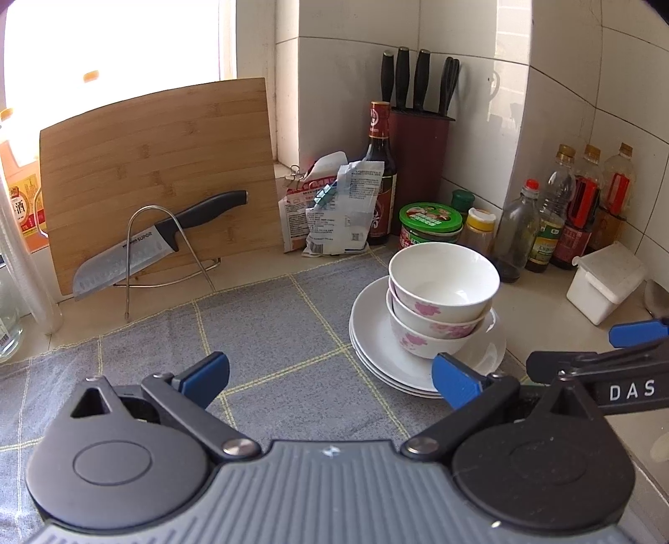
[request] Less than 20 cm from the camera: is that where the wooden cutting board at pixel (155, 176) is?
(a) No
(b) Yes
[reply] a
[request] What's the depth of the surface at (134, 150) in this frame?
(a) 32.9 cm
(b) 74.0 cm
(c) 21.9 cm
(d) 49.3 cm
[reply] a
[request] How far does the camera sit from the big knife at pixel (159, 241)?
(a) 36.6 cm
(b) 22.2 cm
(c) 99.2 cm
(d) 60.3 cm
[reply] a
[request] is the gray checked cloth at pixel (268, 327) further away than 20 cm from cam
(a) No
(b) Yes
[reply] b
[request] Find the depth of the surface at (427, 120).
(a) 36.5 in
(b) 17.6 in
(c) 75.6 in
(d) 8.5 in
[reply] b
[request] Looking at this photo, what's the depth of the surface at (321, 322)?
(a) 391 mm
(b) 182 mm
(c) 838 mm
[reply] a
